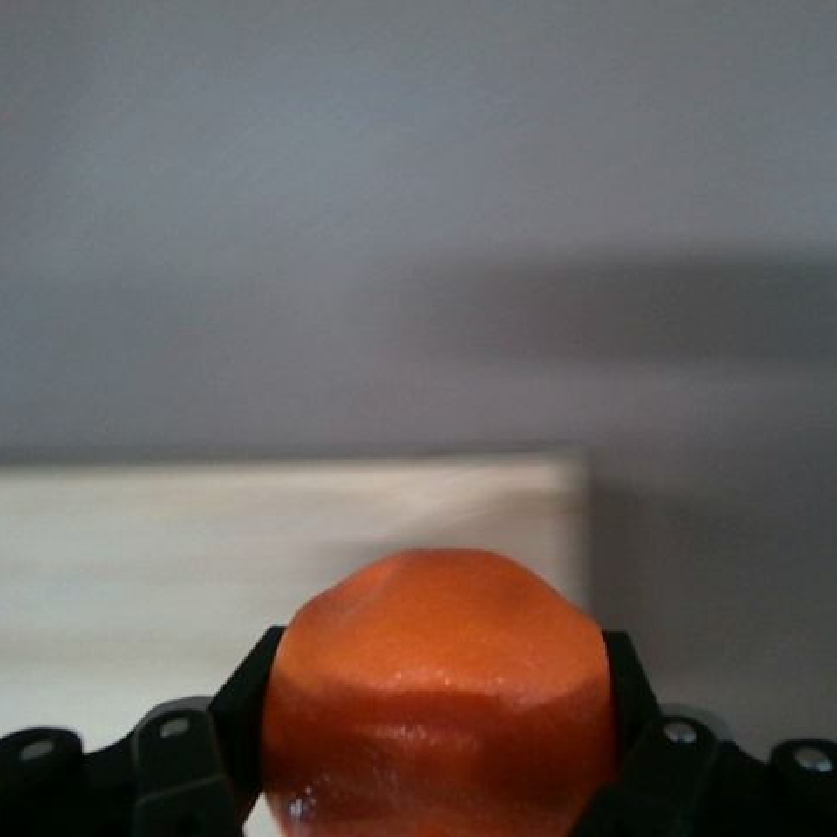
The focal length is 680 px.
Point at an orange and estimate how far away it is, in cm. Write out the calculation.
Position in the image: (440, 696)
Edge pixels: (267, 693), (609, 693)
Apparent size = 609 - 267 = 342 px
True size ≈ 6.3 cm
Depth = focal length · true size / apparent size = 680 · 6.3 / 342 = 12.5 cm
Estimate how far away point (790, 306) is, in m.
0.199
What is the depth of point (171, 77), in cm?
19.4
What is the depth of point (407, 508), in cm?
21.2
